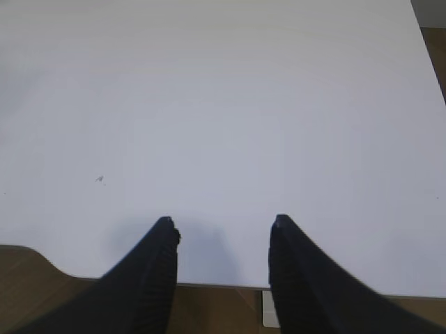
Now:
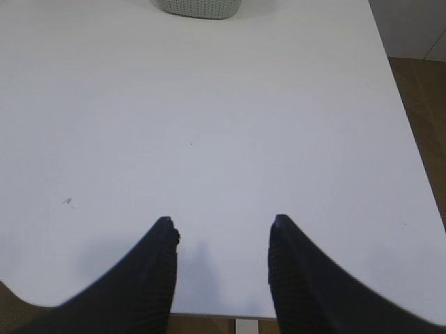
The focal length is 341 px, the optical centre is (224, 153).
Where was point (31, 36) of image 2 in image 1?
[57, 19]
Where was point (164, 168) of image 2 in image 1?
[189, 145]
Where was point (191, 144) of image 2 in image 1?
[216, 121]
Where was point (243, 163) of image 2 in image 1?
[268, 139]
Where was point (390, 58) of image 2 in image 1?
[422, 27]
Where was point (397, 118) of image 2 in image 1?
[429, 89]
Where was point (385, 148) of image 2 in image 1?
[416, 120]
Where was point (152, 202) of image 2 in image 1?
[179, 179]
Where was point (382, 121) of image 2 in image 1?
[413, 92]
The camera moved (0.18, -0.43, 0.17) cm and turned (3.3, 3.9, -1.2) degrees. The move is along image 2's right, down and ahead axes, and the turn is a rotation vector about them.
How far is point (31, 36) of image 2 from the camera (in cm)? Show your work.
Match in image 1: (57, 19)
Lens distortion: small
Without the rotation = (57, 19) rotated by (-3.3, -3.9, 1.2) degrees = (34, 33)
Shift in x = 34 - 31 = 3 px, too small to triangulate
Depth: about 46.1 cm
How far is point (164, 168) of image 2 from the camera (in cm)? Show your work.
Match in image 1: (189, 145)
Lens distortion: small
Without the rotation = (189, 145) rotated by (-3.3, -3.9, 1.2) degrees = (165, 164)
Shift in y = 164 - 168 = -4 px, too small to triangulate
Depth: about 37.0 cm
